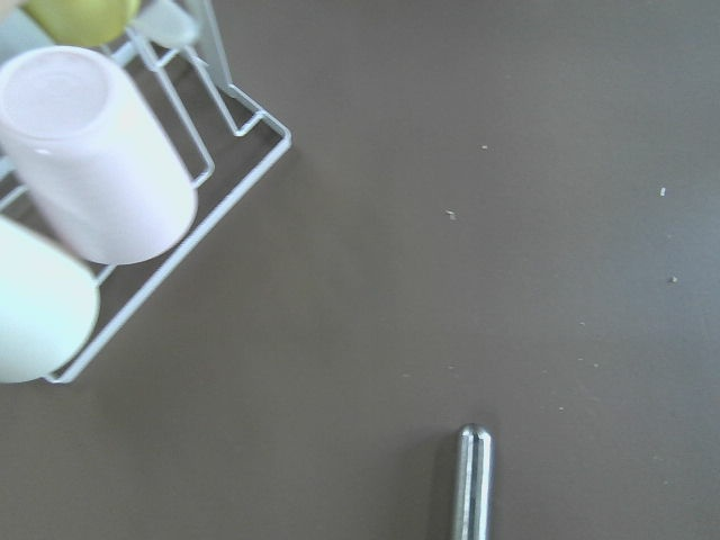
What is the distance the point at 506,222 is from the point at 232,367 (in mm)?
227

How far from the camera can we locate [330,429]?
0.349 meters

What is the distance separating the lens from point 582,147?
420mm

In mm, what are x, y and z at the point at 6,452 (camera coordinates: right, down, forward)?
(-221, 112, 325)

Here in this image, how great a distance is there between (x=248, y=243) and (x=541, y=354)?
0.225 metres

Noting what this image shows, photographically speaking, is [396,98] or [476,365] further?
[396,98]

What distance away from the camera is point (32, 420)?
33.1 cm

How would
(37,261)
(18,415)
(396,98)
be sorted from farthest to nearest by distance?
1. (396,98)
2. (18,415)
3. (37,261)

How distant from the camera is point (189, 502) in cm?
33.0

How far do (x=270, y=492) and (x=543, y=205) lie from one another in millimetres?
286

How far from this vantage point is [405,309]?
14.71 inches

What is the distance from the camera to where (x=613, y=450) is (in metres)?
0.365

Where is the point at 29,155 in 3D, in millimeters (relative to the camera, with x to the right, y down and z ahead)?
(-131, -46, 207)

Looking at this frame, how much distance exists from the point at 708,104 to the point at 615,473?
12.52 inches

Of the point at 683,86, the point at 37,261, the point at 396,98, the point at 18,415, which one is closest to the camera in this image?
the point at 37,261

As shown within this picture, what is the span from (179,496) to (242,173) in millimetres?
222

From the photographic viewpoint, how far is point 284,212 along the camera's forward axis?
38.0 centimetres

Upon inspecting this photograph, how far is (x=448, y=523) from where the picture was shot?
0.343 meters

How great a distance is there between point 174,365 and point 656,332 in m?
0.347

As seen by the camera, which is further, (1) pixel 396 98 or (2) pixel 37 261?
(1) pixel 396 98

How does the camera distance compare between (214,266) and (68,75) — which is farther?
(214,266)

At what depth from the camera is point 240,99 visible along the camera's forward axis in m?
0.392

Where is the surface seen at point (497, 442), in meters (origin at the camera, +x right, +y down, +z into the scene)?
(0.094, 0.116, 0.358)
